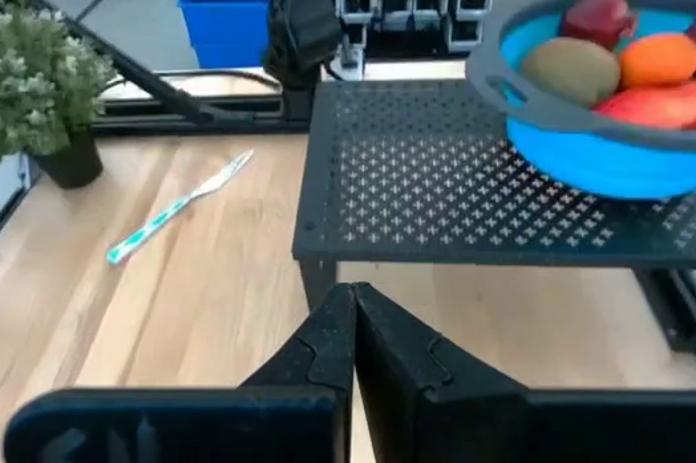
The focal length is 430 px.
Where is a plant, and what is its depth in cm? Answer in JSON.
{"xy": [7, 70], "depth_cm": 41.5}
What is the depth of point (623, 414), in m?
0.034
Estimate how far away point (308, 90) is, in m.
0.564
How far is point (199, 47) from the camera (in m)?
2.213
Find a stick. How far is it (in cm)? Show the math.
Pixel: (174, 204)
Opposite edges: (108, 260), (253, 153)
Size in the image = sqrt((253 - 108)**2 + (260 - 153)**2) = 180 px
Physical size ~ 22.7 cm
Depth = focal length * physical size / size in the image = 430 * 22.7 / 180 = 54.2 cm
